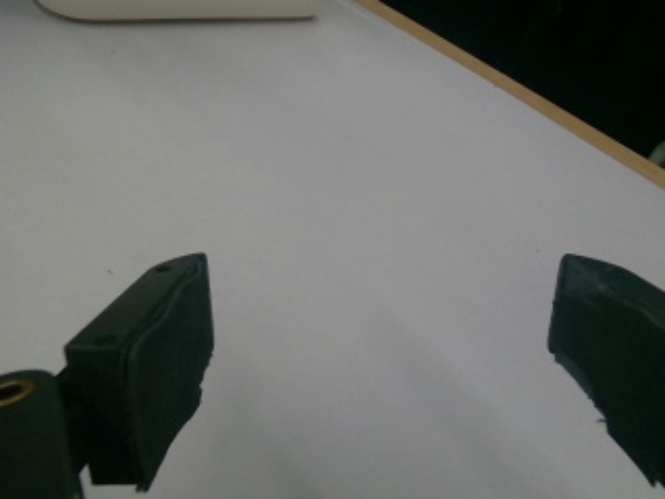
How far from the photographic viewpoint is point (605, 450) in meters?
0.170

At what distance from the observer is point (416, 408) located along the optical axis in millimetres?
165

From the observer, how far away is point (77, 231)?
0.188 m

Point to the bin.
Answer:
(183,7)

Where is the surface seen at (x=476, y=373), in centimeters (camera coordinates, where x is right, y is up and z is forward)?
(5.9, -5.0, 18.2)

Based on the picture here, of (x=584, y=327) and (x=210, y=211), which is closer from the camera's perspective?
(x=584, y=327)

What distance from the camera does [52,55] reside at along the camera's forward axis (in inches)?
11.09

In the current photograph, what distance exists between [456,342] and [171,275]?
140 millimetres

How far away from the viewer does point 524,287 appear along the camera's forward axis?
8.87 inches

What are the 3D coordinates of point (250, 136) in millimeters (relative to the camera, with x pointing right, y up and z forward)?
(-48, 67, 267)

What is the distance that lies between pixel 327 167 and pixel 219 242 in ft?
0.289

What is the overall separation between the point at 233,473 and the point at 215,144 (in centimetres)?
17.6

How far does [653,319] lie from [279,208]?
177 mm

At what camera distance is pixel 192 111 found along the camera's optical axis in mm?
272

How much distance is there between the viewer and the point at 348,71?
36.4 cm

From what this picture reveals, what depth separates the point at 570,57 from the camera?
4.599 ft

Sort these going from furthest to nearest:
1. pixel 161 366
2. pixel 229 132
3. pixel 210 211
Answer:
pixel 229 132 > pixel 210 211 > pixel 161 366

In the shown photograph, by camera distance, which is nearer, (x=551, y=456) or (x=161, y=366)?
(x=161, y=366)
